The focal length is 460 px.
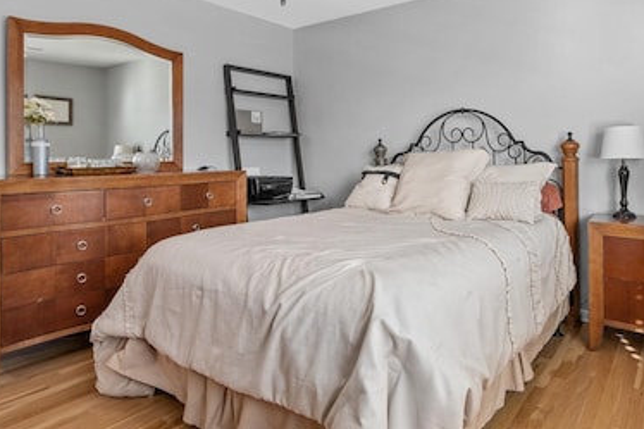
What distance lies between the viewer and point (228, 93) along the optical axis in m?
4.08

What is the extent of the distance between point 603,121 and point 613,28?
1.99 feet

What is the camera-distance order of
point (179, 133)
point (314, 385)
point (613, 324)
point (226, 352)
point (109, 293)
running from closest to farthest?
1. point (314, 385)
2. point (226, 352)
3. point (613, 324)
4. point (109, 293)
5. point (179, 133)

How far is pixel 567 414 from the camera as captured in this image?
6.62ft

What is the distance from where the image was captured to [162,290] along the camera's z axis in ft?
6.94

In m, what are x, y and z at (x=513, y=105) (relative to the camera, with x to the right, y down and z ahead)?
(1.42, -0.80, 3.20)

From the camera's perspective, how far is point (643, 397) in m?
2.10

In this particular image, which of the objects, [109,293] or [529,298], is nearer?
[529,298]

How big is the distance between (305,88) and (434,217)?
2.36 meters

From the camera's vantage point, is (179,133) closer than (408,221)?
No

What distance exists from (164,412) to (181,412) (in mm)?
74

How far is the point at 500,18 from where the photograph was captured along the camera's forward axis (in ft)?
10.5

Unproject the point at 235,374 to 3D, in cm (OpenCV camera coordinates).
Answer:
(-29, 56, 178)

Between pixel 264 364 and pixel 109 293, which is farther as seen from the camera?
pixel 109 293

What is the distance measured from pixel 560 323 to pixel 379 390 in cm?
198

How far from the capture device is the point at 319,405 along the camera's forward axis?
1501 mm

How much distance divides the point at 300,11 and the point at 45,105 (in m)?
2.15

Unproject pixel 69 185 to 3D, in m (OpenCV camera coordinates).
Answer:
(-1.37, -0.18, 2.75)

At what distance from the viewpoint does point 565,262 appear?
2.68m

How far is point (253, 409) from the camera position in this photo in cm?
182

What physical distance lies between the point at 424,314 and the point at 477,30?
106 inches

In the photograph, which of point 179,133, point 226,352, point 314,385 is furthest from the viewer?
point 179,133

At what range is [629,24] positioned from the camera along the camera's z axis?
2.63m
